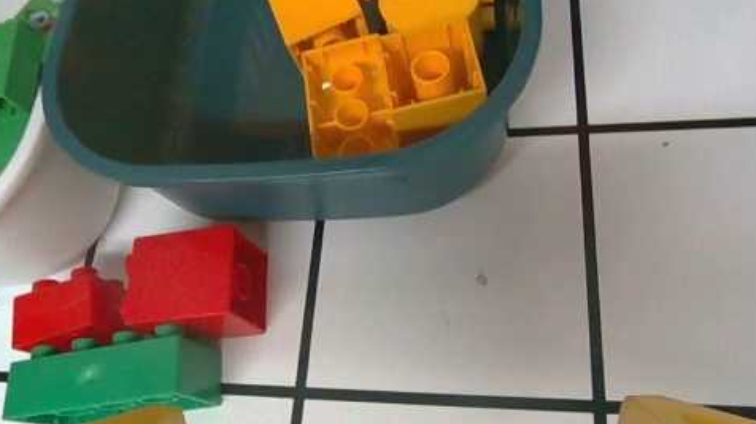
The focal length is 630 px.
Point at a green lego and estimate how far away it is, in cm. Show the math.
Pixel: (84, 385)
Endpoints: (6, 392), (220, 361)
Apparent size = sqrt((220 - 6)^2 + (392 - 361)^2) = 216 px
True size: about 7.0 cm
Depth = focal length * true size / apparent size = 630 * 7.0 / 216 = 20.4 cm
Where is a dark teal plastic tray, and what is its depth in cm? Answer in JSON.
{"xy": [172, 80], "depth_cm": 27.0}
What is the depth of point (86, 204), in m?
0.242
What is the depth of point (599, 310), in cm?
20.8
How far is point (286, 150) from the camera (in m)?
0.255
